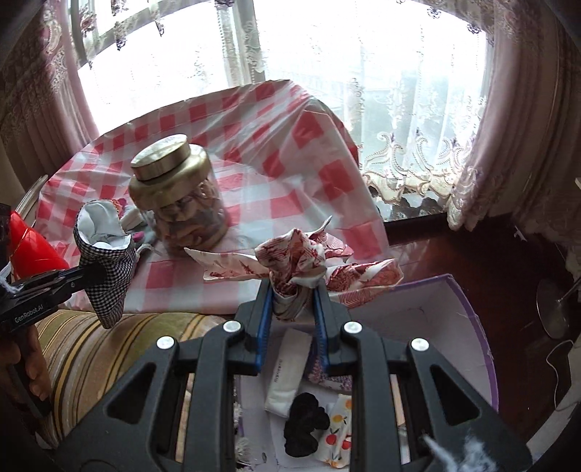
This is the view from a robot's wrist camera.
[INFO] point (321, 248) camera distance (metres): 0.12
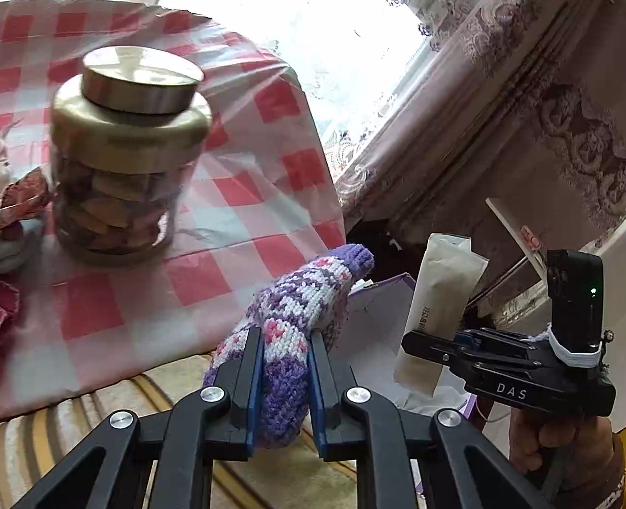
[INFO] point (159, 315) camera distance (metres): 0.23
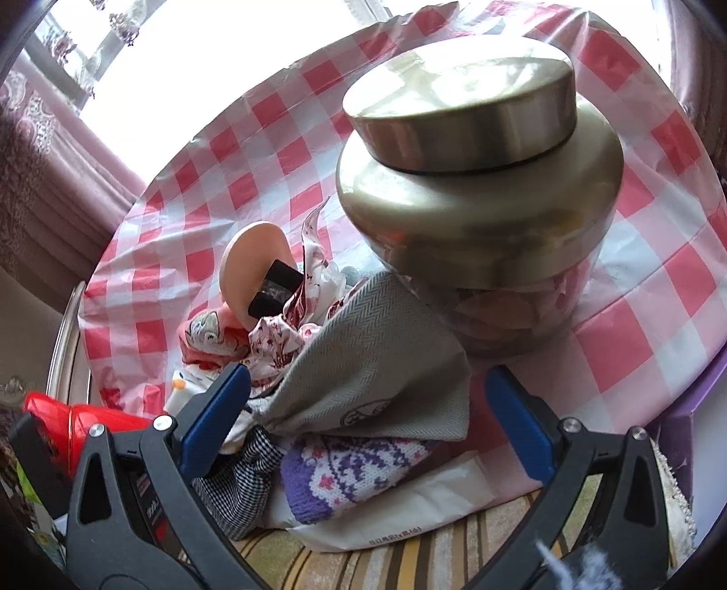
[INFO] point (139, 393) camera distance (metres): 0.32
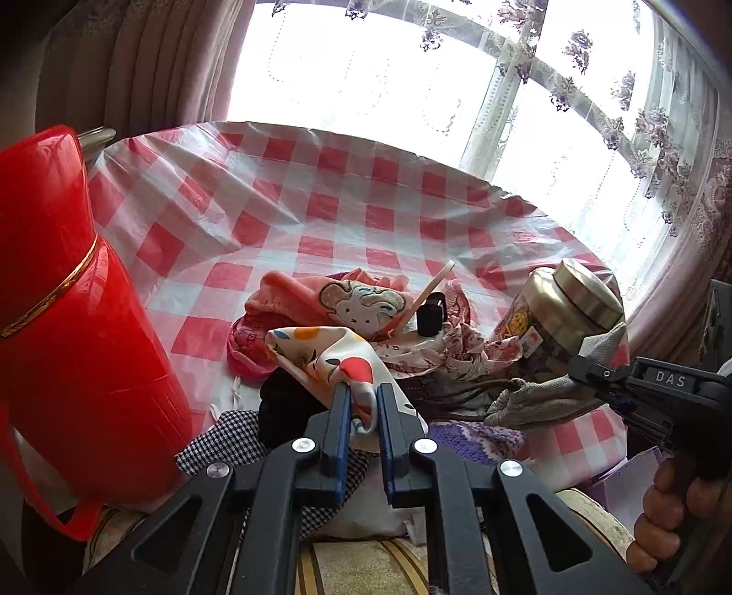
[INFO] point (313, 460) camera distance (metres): 0.07
